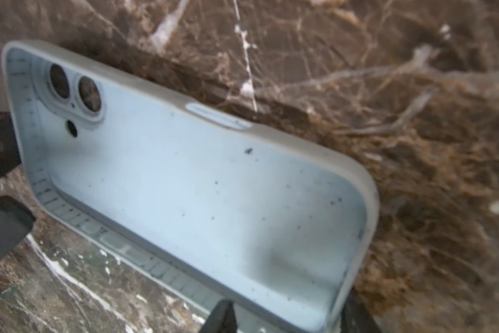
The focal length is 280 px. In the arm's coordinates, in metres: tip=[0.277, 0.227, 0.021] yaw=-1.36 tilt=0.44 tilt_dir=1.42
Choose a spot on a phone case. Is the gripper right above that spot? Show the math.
Phone case: at (239, 212)
Going straight down, the gripper lands at: (295, 295)
Offset right in the image ≈ -0.021 m
Offset up in the image ≈ 0.028 m
Image right, in the arm's axes = (cos(yaw), sin(yaw)) = (cos(-1.36), sin(-1.36)) = (0.209, -0.978)
Image up, in the arm's axes = (-sin(yaw), cos(yaw)) = (0.978, 0.209)
Move = offset right × image right + offset up × image up = -0.021 × (0.209, -0.978) + 0.028 × (0.978, 0.209) = (0.023, 0.026) m
Target = tip + move = (0.277, 0.227) + (0.023, 0.026) = (0.300, 0.253) m
Length of the move = √(0.023² + 0.026²) = 0.035 m
Lined up (within 0.02 m)? 0.035 ≥ 0.02, so no
